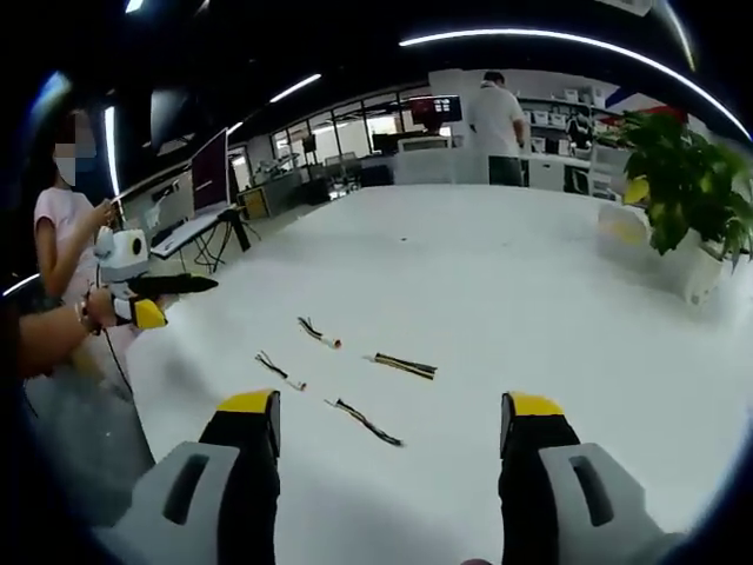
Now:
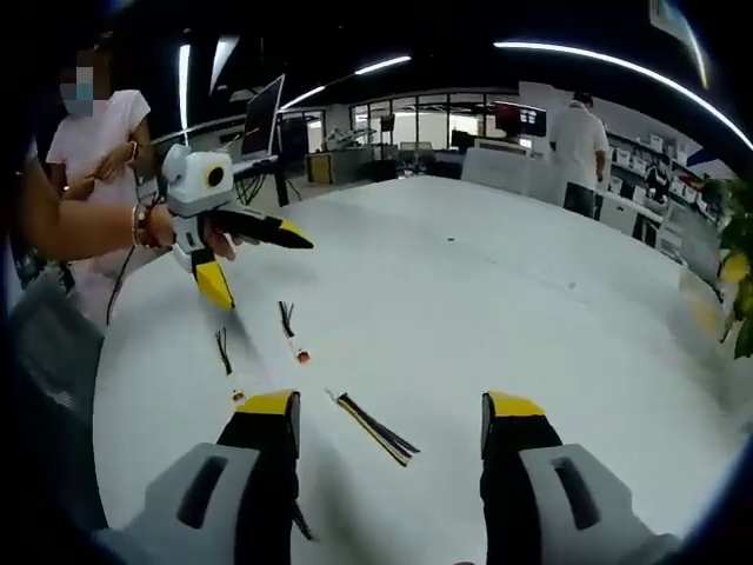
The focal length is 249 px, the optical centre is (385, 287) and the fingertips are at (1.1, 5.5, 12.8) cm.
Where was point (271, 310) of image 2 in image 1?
[294, 325]
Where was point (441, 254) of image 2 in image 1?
[399, 255]
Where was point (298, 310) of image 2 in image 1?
[313, 319]
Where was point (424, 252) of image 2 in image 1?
[386, 255]
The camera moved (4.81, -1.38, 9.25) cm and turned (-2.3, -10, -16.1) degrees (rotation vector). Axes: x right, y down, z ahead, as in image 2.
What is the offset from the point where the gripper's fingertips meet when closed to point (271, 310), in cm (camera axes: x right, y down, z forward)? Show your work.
In image 1: (294, 325)
Lens distortion: small
Corrected for the turn = (294, 325) rotated by (2.3, 10, 16.1) degrees = (335, 294)
Parallax in x = 335 - 271 = 64 px
Pixels from centre = 335 - 385 = -50 px
Depth = (focal length × move right - pixels from centre × move ahead) / parallax = (249 × 4.81 - (-50) × 9.25) / 64 = (1197.69 - (-462.5)) / 64 = 1660.19 / 64 = 25.9 cm
Right of the camera ≈ -12.8 cm
Down from the camera ≈ 2.6 cm
Offset = (right, down, depth) - fingertips = (-12.8, 2.6, 25.9) - (1.1, 5.5, 12.8) = (-13.9, -2.9, 13.1) cm
Would closing now pinch that exact spot? no
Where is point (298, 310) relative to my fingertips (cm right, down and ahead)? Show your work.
In image 1: (313, 319)
Lens distortion: small
Corrected for the turn = (313, 319) rotated by (2.3, 10, 16.1) degrees = (354, 294)
Parallax in x = 354 - 298 = 56 px
Pixels from centre = 354 - 385 = -31 px
Depth = (focal length × move right - pixels from centre × move ahead) / parallax = (249 × 4.81 - (-31) × 9.25) / 56 = (1197.69 - (-286.75)) / 56 = 1484.44 / 56 = 26.5 cm
Right of the camera ≈ -9.7 cm
Down from the camera ≈ 2.6 cm
Offset = (right, down, depth) - fingertips = (-9.7, 2.6, 26.5) - (1.1, 5.5, 12.8) = (-10.8, -2.9, 13.7) cm
Would closing now pinch that exact spot? no
